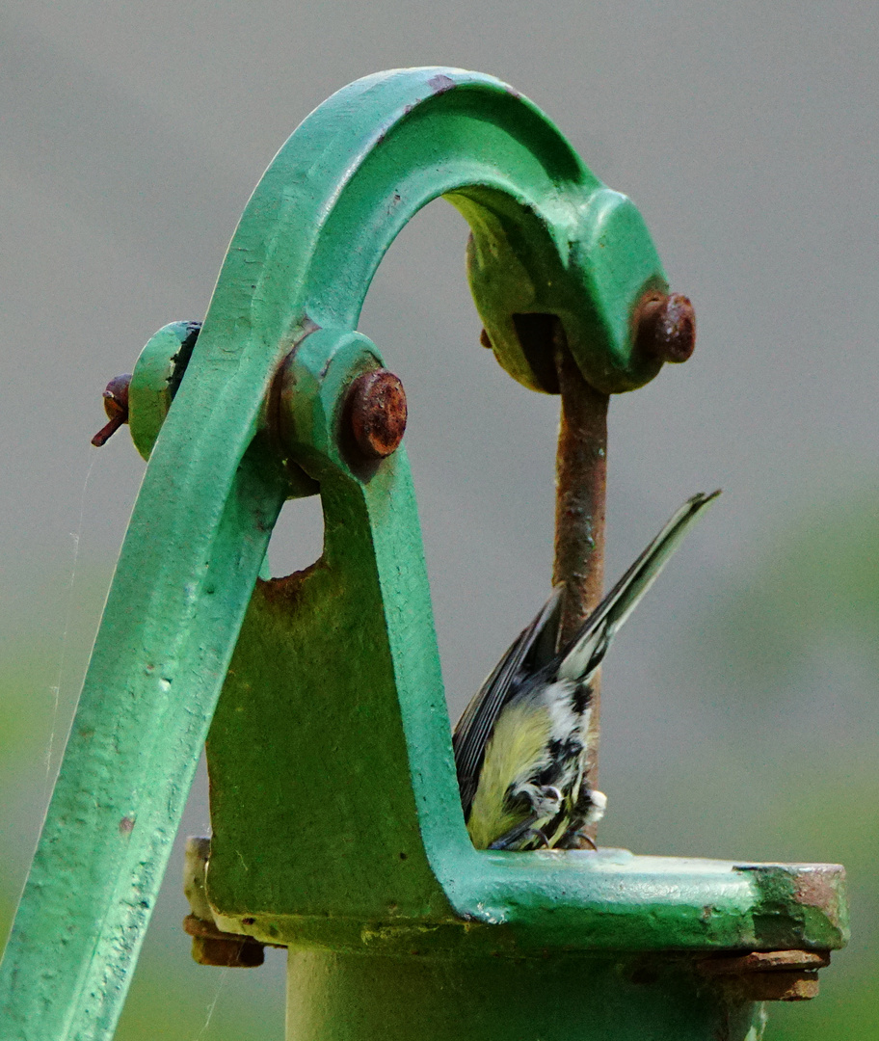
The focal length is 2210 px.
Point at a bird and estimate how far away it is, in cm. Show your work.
Location: (549, 718)
Edges: (483, 846), (699, 493)
Span in pixels = √((699 − 483)² + (846 − 493)²) = 414 px
Physical span ≈ 11.5 cm
Depth = focal length × physical span / span in pixels = 2210 × 11.5 / 414 = 61.4 cm
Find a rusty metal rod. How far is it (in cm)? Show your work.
Location: (578, 511)
Edges: (557, 328), (591, 836)
Span in pixels = √((591 − 557)² + (836 − 328)²) = 509 px
Physical span ≈ 13.7 cm
Depth = focal length × physical span / span in pixels = 2210 × 13.7 / 509 = 59.5 cm
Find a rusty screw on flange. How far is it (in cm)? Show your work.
Location: (769, 974)
Edges: (699, 971), (828, 964)
Span in pixels = √((828 − 699)² + (971 − 964)²) = 129 px
Physical span ≈ 3.0 cm
Depth = focal length × physical span / span in pixels = 2210 × 3.0 / 129 = 51.4 cm
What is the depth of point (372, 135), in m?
0.50
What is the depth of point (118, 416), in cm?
51.9
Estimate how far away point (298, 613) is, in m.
0.50
